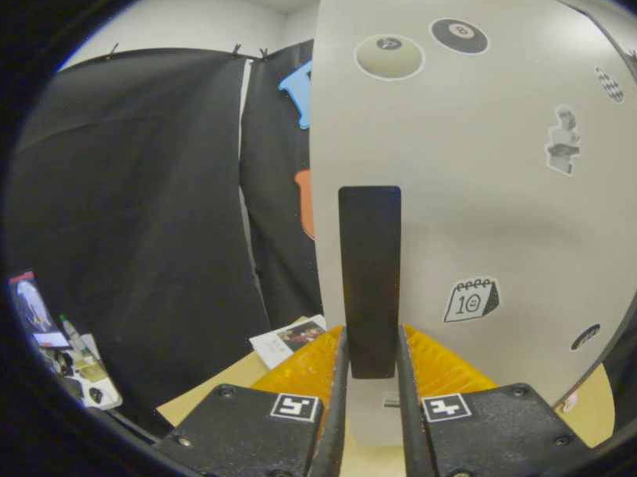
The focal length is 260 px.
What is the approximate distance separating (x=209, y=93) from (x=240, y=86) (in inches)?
7.30

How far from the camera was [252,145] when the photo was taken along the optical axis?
1.096 meters

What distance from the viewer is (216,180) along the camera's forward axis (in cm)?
109.2

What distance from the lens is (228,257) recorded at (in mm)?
1175

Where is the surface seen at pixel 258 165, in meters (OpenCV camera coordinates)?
(-0.282, -0.372, 1.099)

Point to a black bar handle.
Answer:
[370, 275]

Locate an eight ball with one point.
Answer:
(460, 36)

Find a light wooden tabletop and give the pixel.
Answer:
(589, 416)

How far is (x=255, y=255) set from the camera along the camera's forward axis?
1252 millimetres

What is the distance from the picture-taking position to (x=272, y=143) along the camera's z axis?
103.3cm

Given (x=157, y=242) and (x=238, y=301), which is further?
(x=238, y=301)

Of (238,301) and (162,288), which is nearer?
(162,288)

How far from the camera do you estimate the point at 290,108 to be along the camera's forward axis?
0.947 metres

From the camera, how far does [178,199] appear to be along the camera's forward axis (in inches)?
38.40

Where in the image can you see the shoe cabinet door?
[488, 205]

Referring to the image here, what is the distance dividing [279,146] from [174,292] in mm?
850

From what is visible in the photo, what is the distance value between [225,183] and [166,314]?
73.4 cm

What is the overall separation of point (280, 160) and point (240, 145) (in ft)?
0.967

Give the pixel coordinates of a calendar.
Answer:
(472,300)

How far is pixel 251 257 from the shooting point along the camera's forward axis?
1284mm

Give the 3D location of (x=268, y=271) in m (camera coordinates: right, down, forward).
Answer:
(-0.243, 0.181, 1.214)
